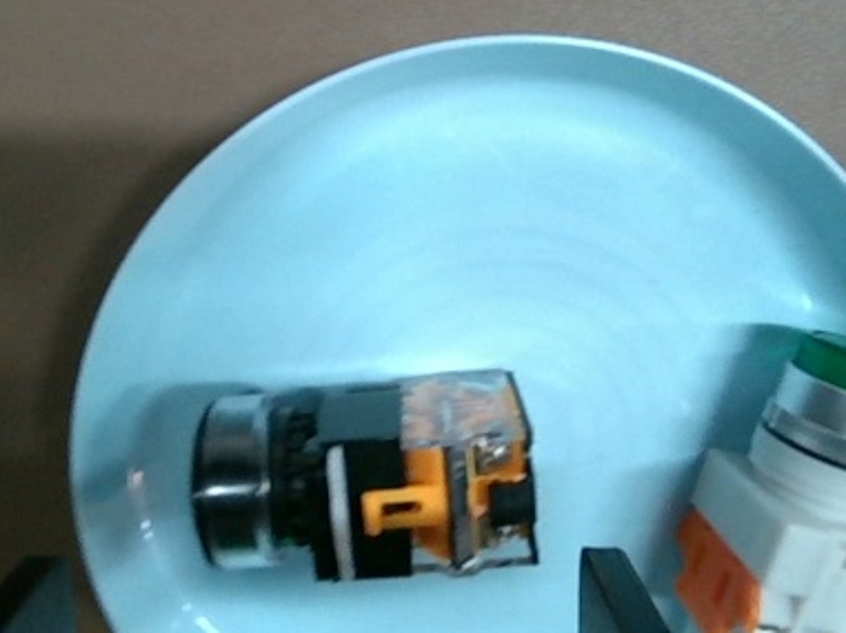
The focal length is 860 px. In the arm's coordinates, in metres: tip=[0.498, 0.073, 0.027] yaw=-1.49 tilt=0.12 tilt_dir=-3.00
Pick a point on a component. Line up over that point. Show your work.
Component: at (400, 478)
Spot straight below the gripper: (331, 565)
Gap right in the picture ~ 0.013 m
Gap up in the picture ~ 0.018 m
Picture right, in the arm's axes = (cos(yaw), sin(yaw)) = (cos(-1.49), sin(-1.49)) = (0.081, -0.997)
Picture up, in the arm's axes = (-sin(yaw), cos(yaw)) = (0.997, 0.081)
Move = gap right * picture right + gap up * picture up = 0.013 * (0.081, -0.997) + 0.018 * (0.997, 0.081) = (0.019, -0.012) m
Goal = tip + move = (0.498, 0.073) + (0.019, -0.012) = (0.517, 0.061) m
Length of the move = sqrt(0.019**2 + (-0.012)**2) = 0.022 m
Lined up before moving (within 0.02 m)? 0.022 >= 0.02, so no
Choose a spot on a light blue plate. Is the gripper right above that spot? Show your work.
Light blue plate: at (578, 214)
Spot straight below the gripper: (331, 565)
Gap right in the picture ~ 0.054 m
Gap up in the picture ~ 0.062 m
Picture right, in the arm's axes = (cos(yaw), sin(yaw)) = (cos(-1.49), sin(-1.49)) = (0.081, -0.997)
Picture up, in the arm's axes = (-sin(yaw), cos(yaw)) = (0.997, 0.081)
Move = gap right * picture right + gap up * picture up = 0.054 * (0.081, -0.997) + 0.062 * (0.997, 0.081) = (0.066, -0.049) m
Goal = tip + move = (0.498, 0.073) + (0.066, -0.049) = (0.564, 0.024) m
Length of the move = sqrt(0.066**2 + (-0.049)**2) = 0.082 m
Lined up (within 0.02 m)? 0.082 >= 0.02, so no
